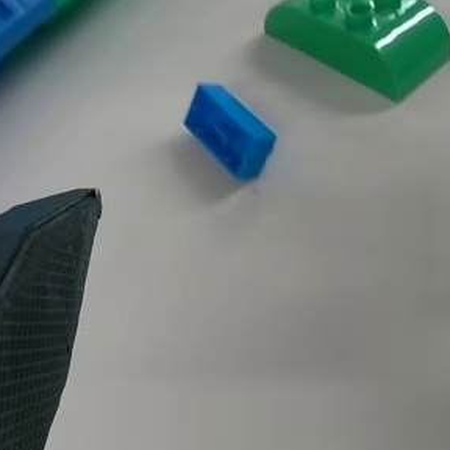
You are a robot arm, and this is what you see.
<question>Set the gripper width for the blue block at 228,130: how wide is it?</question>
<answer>1.7 centimetres or so.</answer>
